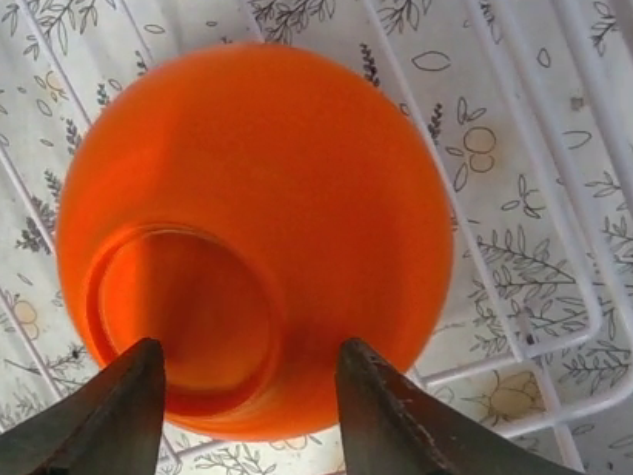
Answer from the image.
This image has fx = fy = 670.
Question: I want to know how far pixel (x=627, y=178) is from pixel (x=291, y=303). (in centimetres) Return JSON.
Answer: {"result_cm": 11.3}

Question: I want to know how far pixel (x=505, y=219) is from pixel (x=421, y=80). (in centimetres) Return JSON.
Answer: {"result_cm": 4.9}

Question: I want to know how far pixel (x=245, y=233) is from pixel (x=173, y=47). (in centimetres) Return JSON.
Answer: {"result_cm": 10.1}

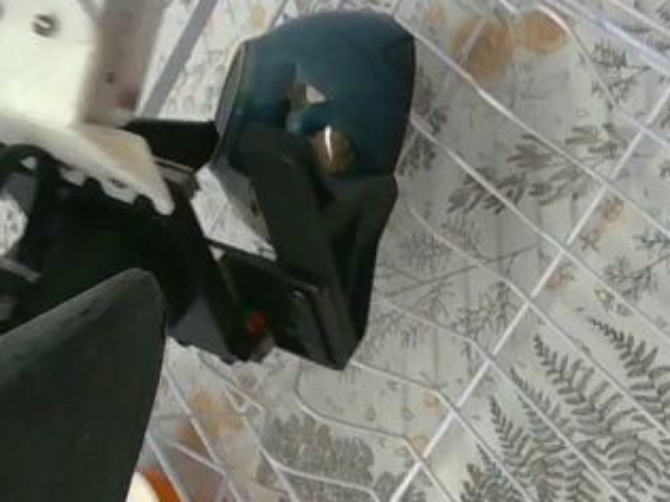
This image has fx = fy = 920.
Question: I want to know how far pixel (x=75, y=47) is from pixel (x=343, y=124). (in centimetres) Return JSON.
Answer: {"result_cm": 15.3}

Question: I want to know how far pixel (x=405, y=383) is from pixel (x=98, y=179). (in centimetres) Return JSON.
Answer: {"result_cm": 23.3}

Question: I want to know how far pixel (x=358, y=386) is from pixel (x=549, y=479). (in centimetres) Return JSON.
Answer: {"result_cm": 12.4}

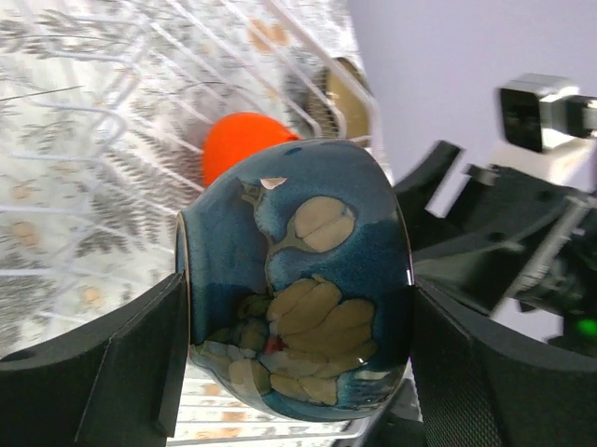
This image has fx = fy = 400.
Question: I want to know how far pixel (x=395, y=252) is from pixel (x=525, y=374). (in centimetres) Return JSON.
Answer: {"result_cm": 6.5}

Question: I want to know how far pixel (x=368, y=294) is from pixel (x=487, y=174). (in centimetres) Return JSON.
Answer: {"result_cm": 18.8}

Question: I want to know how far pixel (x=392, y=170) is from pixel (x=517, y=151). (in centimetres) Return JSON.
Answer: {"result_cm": 49.0}

